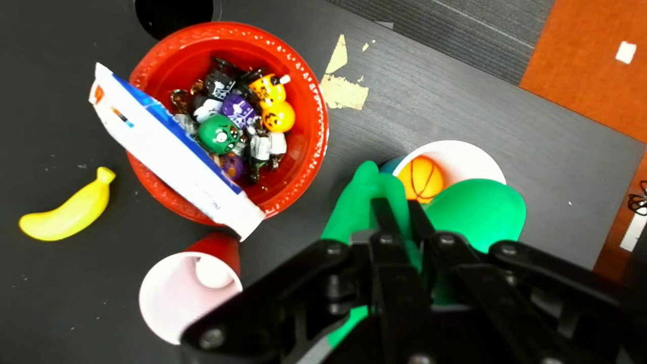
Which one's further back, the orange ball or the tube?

orange ball

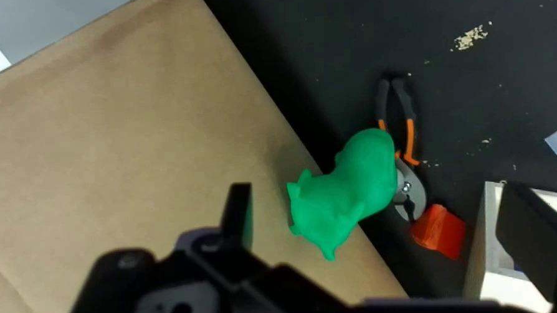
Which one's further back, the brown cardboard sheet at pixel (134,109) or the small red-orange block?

small red-orange block

